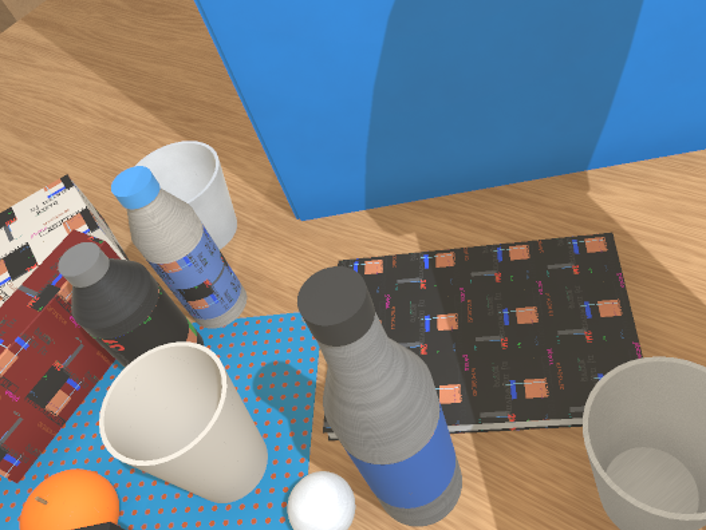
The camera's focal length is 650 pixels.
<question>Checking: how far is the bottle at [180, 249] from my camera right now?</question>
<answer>~49.8 cm</answer>
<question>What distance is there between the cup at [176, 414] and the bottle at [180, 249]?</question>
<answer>~12.0 cm</answer>
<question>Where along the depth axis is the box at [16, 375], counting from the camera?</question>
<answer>~50.2 cm</answer>
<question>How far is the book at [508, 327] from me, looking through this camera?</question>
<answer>~49.0 cm</answer>
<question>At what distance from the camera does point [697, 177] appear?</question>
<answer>~54.9 cm</answer>
